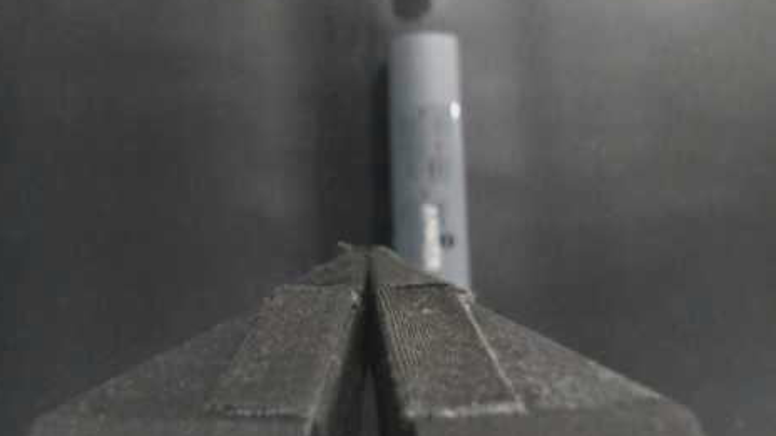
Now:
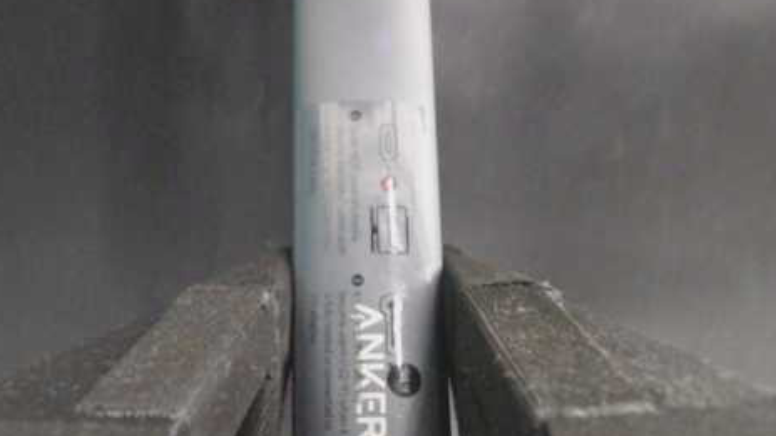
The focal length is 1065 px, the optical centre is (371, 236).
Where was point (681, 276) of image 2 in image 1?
[646, 246]
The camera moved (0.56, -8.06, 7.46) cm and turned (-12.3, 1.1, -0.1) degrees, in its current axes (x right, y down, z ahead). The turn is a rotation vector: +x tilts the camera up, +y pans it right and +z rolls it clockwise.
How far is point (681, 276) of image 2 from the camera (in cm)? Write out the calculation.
Match in image 1: (646, 246)
Lens distortion: small
With the camera's turn undone = (646, 246) rotated by (12.3, -1.1, 0.1) degrees = (630, 15)
Parallax in y = 15 - 276 = -261 px
Pixels from centre = 15 - 236 = -221 px
Depth = (focal length × move down - pixels from centre × move ahead) / parallax = (1065 × (-8.06) - (-221) × 7.46) / (-261) = (-8583.9 - (-1648.66)) / (-261) = -6935.24 / (-261) = 26.6 cm
